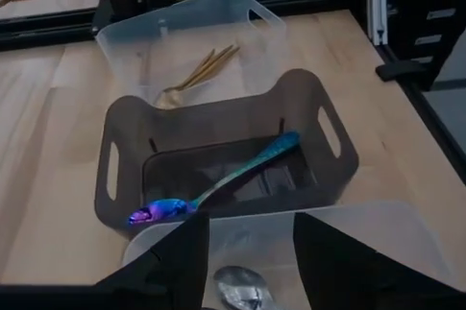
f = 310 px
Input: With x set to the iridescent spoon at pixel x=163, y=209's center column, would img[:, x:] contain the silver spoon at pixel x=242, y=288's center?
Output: yes
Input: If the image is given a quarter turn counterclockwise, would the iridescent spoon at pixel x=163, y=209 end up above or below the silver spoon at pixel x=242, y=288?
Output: below
